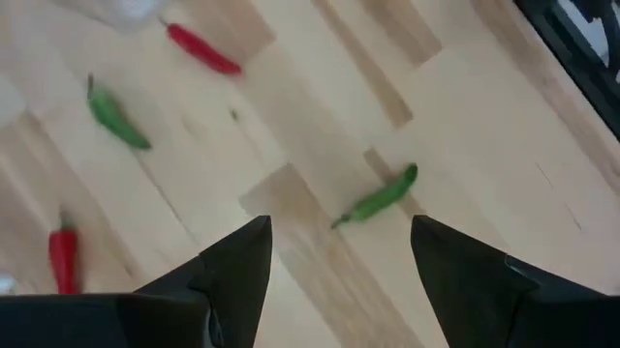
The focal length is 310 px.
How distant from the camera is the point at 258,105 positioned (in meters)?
0.220

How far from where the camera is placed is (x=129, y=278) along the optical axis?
0.227 m

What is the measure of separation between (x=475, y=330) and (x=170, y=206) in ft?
0.682

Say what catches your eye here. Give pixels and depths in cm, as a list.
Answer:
- small green chili (377,197): 21.0 cm

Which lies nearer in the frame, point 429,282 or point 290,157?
point 429,282

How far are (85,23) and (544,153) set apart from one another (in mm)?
335

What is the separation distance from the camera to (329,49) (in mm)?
217

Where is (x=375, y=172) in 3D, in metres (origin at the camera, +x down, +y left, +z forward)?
(-0.003, -0.043, 0.217)

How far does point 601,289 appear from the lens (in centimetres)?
21.0

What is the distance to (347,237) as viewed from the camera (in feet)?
0.718

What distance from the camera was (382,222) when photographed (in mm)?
217

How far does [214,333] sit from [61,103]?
0.813ft

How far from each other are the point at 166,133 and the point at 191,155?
0.024m

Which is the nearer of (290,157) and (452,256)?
(452,256)

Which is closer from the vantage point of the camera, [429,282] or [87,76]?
[429,282]

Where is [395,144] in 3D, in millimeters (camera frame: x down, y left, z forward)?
(-22, -57, 216)

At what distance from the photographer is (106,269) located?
22.8 cm

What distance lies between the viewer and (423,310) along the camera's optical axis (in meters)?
0.217
